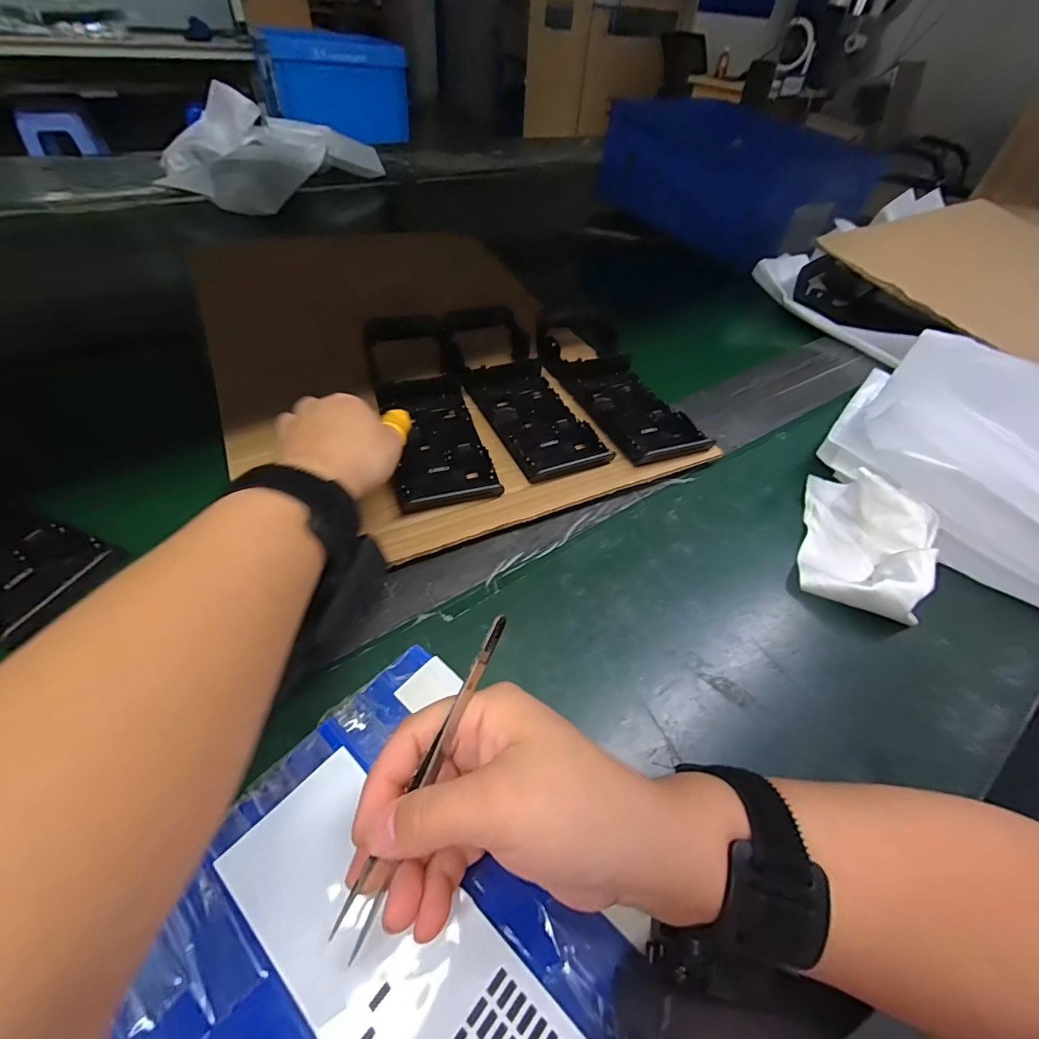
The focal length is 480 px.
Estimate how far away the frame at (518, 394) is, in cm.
43.0
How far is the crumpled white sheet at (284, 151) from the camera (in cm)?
80.8
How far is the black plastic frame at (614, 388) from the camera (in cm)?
45.9
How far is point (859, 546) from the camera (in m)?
0.33
